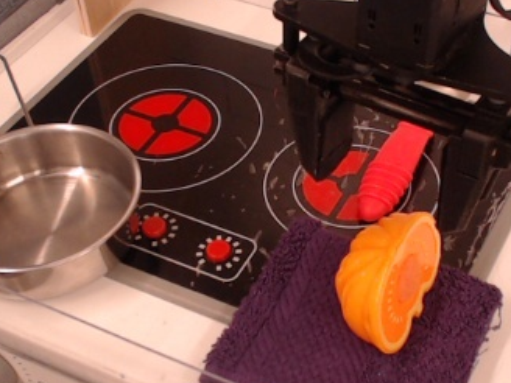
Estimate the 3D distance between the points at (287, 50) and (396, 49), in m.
0.053
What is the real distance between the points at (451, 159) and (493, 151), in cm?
1.4
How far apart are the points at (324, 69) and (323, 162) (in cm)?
4.0
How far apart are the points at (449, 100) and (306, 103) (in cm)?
5.1
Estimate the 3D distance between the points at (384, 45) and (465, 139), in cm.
4.0
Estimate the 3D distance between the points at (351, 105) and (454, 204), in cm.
6.1
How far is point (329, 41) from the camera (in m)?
0.322
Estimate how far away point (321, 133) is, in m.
0.348
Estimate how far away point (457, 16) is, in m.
0.308
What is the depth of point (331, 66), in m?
0.338
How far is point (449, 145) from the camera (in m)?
0.315
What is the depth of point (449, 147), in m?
0.315
